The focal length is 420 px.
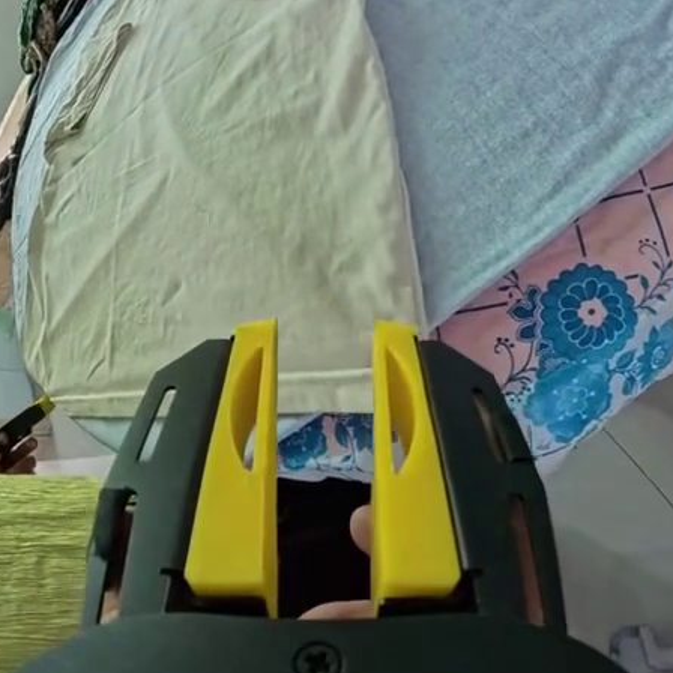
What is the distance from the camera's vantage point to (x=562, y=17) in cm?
25.2

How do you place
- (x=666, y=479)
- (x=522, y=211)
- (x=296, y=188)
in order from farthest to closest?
1. (x=666, y=479)
2. (x=296, y=188)
3. (x=522, y=211)

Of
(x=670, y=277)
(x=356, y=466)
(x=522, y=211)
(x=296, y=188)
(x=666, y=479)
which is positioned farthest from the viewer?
(x=666, y=479)

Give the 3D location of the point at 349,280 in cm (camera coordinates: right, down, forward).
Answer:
(1.0, -4.3, 31.6)

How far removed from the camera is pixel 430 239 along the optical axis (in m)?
0.297

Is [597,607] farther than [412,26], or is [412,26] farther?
[597,607]

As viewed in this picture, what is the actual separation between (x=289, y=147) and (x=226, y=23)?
11.32 inches

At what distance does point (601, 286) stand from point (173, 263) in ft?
1.348

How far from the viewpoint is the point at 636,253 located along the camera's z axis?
22.8 cm

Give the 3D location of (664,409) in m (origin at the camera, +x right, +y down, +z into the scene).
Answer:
(0.996, 0.213, 1.031)

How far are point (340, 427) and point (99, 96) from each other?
0.773m

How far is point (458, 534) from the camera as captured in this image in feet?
0.215

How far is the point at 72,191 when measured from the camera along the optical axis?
25.24 inches

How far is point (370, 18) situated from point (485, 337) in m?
0.330

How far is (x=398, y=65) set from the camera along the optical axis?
325mm

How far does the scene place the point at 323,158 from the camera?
34.5cm

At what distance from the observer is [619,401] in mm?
256

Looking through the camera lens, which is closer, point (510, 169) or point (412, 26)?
point (510, 169)

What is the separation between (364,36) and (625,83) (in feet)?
0.750

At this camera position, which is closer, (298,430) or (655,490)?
(298,430)

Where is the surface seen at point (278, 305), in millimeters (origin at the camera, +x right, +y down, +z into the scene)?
(-49, -27, 354)

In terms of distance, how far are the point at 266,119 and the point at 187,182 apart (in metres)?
0.122

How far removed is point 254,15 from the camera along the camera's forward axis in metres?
0.434
